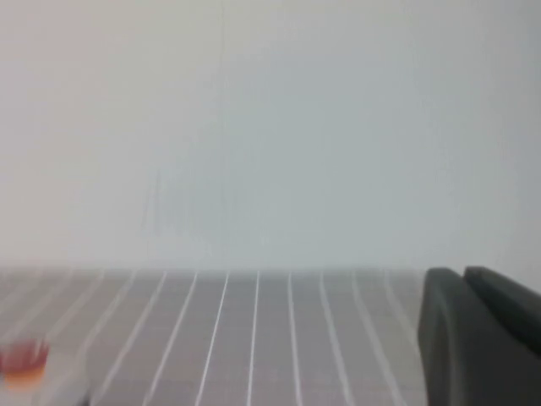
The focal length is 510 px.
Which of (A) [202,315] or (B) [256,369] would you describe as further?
(A) [202,315]

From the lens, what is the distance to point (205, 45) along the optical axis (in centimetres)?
69.0

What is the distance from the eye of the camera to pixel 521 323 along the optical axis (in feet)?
0.24

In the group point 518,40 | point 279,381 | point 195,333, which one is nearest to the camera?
point 279,381

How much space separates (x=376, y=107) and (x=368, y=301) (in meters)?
0.26

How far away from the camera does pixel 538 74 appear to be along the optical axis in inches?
26.98

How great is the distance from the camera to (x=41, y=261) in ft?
2.57

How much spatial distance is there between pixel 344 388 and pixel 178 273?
353mm

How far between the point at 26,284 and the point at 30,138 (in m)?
0.21

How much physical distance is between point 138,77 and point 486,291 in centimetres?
67.9

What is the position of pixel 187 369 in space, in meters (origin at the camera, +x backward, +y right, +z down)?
(-0.524, -0.078, 0.164)

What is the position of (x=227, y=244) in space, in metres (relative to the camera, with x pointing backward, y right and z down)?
(-0.766, -0.054, 0.053)

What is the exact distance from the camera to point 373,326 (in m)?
0.62

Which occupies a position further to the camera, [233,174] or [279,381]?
[233,174]

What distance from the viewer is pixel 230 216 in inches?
29.71

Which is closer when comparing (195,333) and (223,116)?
(195,333)

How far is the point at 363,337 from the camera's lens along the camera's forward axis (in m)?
0.59

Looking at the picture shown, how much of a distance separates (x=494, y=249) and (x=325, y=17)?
1.350 ft

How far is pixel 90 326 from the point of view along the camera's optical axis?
61.0cm

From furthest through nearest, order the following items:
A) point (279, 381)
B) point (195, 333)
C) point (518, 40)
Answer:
point (518, 40), point (195, 333), point (279, 381)

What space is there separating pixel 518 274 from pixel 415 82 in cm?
32.4

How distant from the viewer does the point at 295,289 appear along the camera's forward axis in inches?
28.22

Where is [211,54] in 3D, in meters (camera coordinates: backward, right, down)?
(-0.693, -0.070, -0.209)
